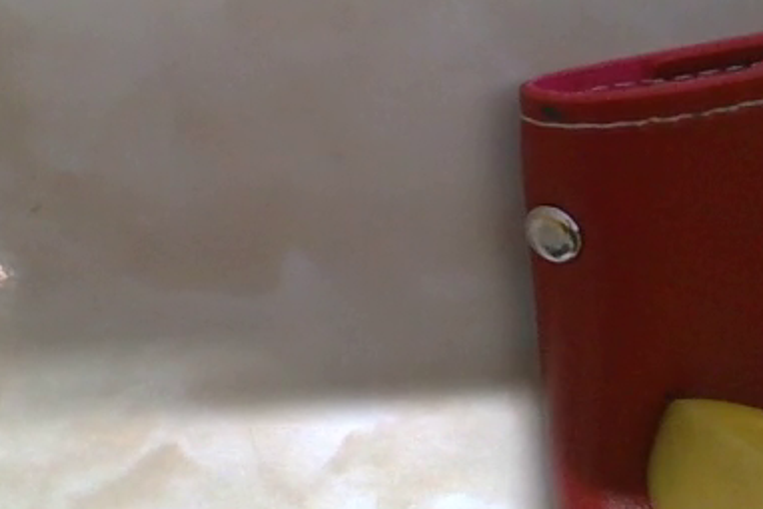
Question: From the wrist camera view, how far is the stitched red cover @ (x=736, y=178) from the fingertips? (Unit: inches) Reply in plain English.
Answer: Something like 2.3 in.

